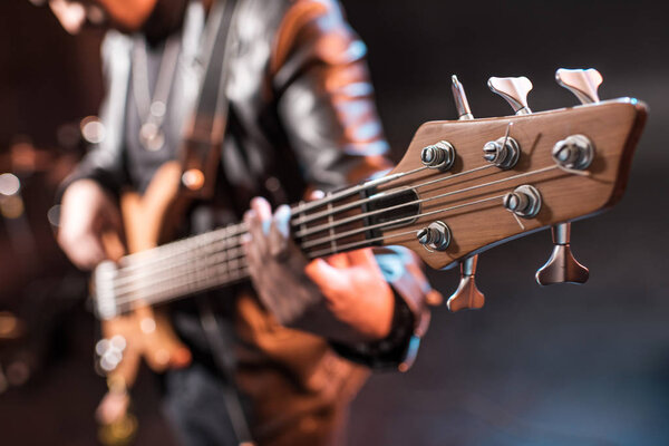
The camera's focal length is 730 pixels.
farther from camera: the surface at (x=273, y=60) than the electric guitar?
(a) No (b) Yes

(b) Yes

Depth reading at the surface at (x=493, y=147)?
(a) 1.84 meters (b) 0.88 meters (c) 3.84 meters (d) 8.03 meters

(b) 0.88 meters

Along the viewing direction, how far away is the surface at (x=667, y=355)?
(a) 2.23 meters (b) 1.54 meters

(b) 1.54 meters

